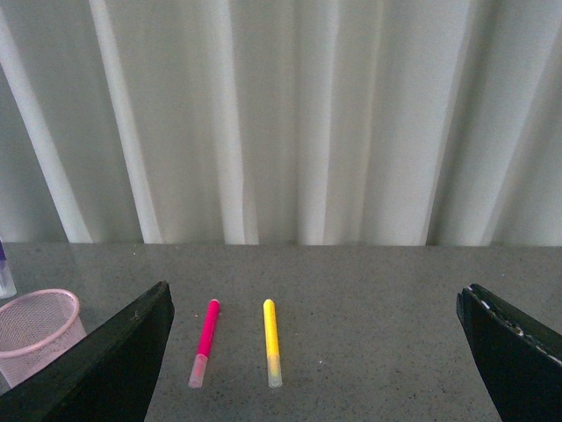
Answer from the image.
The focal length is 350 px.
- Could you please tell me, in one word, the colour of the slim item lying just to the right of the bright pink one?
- Yellow
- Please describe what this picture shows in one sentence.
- A pink marker and a yellow marker lie on a dark grey surface near a pink mesh container, with a pale curtain behind and dark gripper fingers at both sides.
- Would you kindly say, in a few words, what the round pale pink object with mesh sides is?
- A mesh container
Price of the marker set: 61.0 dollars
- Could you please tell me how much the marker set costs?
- The marker set costs 61.0 dollars.
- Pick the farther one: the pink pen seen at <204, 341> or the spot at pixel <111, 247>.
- The spot at pixel <111, 247> is more distant.
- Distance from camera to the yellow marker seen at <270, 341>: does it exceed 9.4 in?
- Yes
